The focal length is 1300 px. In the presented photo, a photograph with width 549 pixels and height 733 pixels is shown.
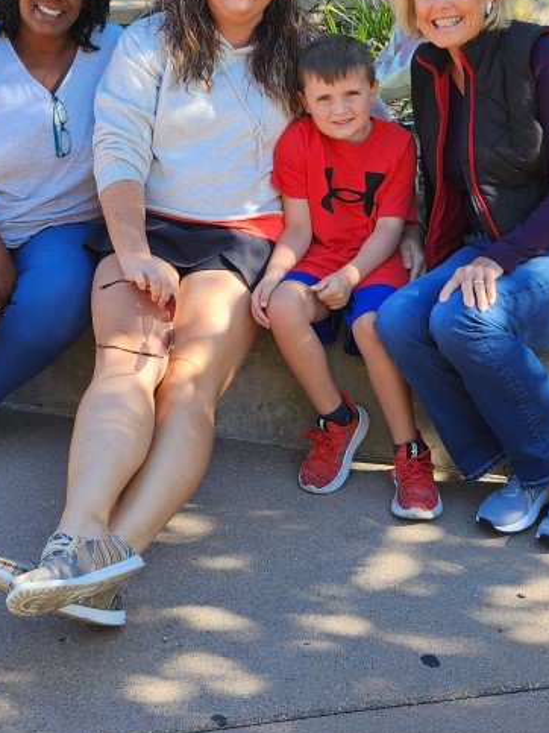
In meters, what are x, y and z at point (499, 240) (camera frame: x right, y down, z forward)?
(0.53, -0.30, 3.07)

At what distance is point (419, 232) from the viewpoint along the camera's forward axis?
10.9ft

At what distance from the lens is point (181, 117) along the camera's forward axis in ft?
10.5

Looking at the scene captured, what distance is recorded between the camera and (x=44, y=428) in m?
3.63

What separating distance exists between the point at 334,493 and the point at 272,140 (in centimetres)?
90

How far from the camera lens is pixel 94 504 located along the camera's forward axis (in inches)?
105

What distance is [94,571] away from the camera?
260 centimetres

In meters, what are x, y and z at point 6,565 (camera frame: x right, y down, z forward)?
(-0.52, 0.38, 2.57)

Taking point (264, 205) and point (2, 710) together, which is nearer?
point (2, 710)

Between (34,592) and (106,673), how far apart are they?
0.89 ft

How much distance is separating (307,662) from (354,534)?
1.65 feet

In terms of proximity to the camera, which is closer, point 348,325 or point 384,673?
point 384,673

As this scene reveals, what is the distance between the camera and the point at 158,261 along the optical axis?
3.06m

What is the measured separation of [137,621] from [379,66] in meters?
2.45

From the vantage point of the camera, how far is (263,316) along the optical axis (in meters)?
3.14

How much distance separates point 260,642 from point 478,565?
57 cm

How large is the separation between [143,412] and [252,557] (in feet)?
1.44

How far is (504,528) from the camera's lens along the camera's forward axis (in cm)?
307

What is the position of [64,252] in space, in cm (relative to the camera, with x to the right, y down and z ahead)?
(-55, -30, 339)

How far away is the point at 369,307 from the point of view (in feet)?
10.4

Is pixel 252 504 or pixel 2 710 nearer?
pixel 2 710
